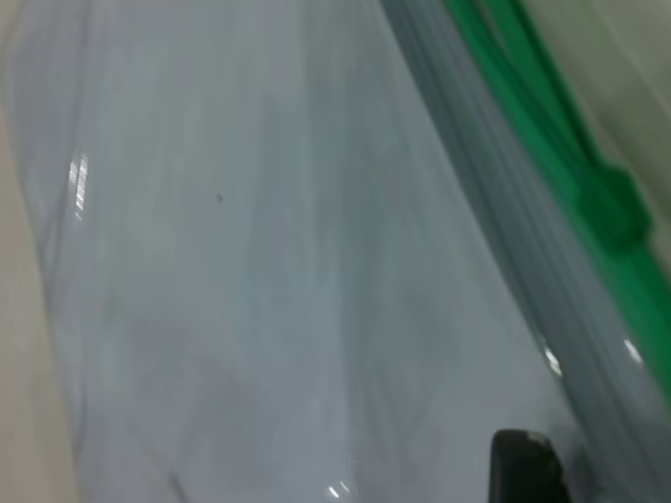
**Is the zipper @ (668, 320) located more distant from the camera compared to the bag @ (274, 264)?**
no

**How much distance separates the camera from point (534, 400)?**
The range from the camera to point (534, 400) is 162 mm.

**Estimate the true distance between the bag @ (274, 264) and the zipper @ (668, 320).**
The direct distance between the bag @ (274, 264) and the zipper @ (668, 320) works out to 115 mm.

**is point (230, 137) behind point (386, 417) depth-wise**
yes

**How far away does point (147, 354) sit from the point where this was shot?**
By my estimate, point (147, 354) is 281 mm from the camera.

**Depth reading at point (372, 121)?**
The depth at point (372, 121) is 202 mm.

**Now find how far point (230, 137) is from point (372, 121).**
The Euclidean distance from point (372, 121) to point (230, 137) measures 61 mm.

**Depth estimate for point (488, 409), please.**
In camera coordinates, point (488, 409) has a depth of 171 mm.

